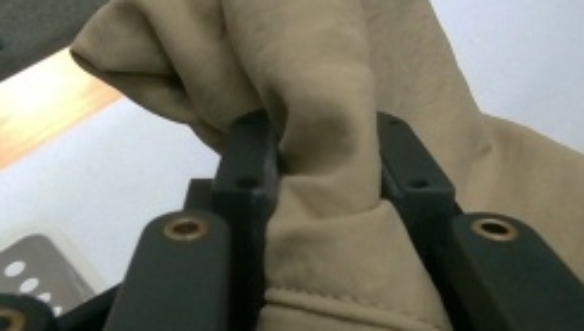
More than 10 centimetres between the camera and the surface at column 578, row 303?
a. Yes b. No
b
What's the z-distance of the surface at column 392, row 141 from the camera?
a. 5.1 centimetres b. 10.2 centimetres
b
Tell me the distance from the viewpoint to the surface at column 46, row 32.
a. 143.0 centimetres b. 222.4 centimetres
a
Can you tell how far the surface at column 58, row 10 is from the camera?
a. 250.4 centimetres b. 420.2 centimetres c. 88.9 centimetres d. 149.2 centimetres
d
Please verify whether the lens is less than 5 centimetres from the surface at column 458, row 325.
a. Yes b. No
b
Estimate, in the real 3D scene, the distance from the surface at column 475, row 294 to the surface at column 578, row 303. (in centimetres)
1.2 centimetres
